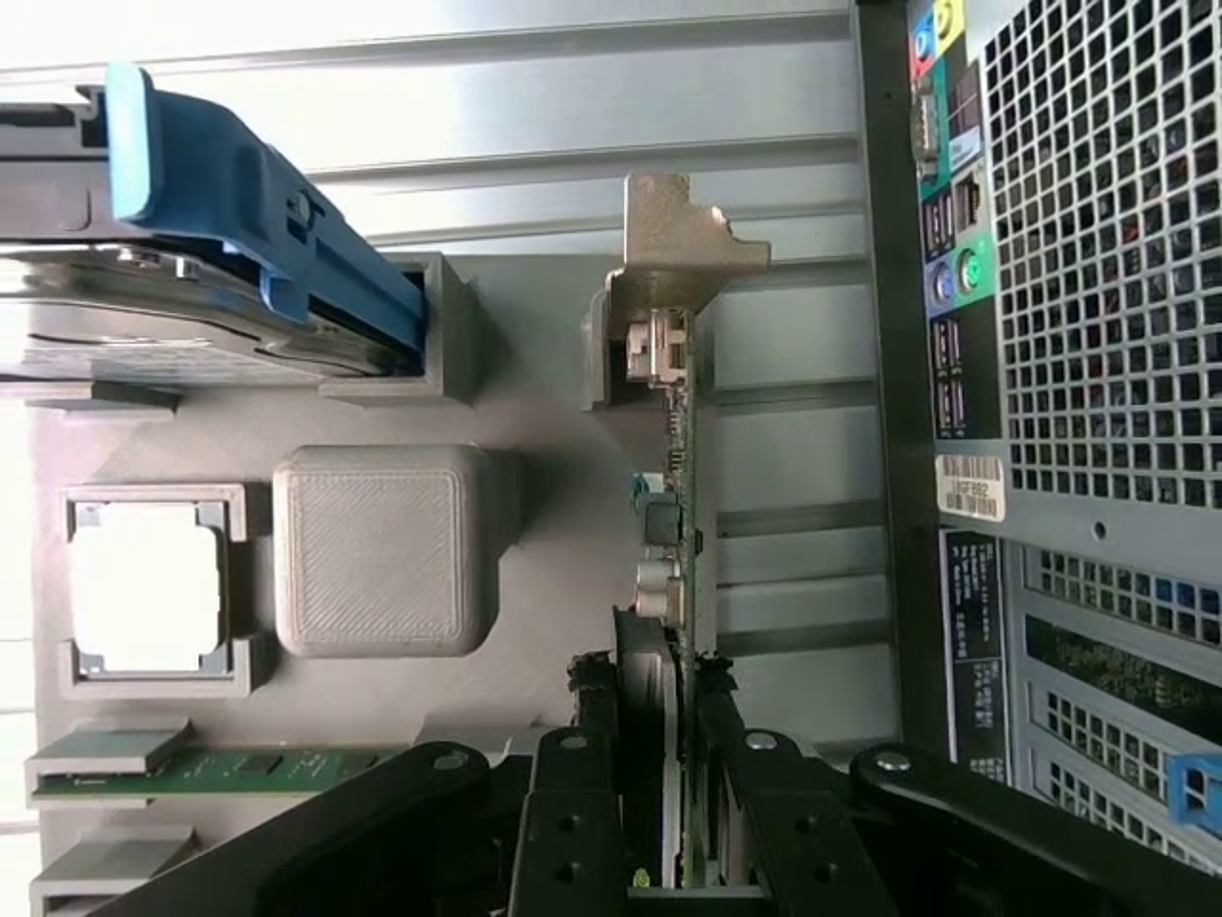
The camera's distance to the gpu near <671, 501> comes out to sixteen centimetres.
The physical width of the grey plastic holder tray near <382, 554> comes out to three centimetres.
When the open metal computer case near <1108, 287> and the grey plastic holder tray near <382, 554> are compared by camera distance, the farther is the open metal computer case.
